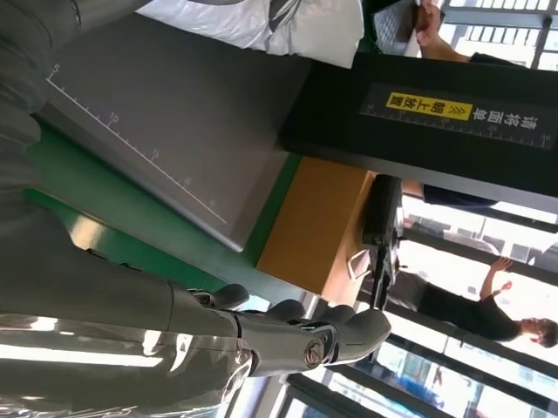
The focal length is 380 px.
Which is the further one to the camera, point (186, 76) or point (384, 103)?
point (384, 103)

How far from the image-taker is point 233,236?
450 mm

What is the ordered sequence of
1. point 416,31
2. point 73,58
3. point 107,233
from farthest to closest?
point 416,31 → point 107,233 → point 73,58

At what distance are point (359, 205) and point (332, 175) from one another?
0.207 feet

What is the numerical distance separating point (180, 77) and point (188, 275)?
0.791ft

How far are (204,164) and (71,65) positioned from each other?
0.496ft

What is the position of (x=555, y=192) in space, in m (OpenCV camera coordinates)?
(0.259, -0.016, 0.340)

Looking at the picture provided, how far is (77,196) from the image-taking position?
0.303 metres

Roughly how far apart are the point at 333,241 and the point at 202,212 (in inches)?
9.18

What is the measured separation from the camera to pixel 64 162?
0.284 metres

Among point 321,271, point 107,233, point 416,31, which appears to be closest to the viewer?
point 107,233

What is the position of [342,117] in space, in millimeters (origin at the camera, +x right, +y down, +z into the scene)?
(77, -112, 455)

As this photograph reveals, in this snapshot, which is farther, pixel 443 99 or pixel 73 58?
pixel 443 99

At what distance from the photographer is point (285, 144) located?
48.6cm

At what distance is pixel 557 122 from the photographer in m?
0.362

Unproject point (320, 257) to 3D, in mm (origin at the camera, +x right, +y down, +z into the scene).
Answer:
(62, 72, 554)

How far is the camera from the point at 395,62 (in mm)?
458

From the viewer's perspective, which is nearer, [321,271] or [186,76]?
[186,76]

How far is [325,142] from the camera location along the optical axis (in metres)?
0.450

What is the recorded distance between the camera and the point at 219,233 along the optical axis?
0.428m

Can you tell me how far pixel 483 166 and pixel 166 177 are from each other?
30.9 centimetres

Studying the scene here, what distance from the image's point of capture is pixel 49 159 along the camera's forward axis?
0.274 metres
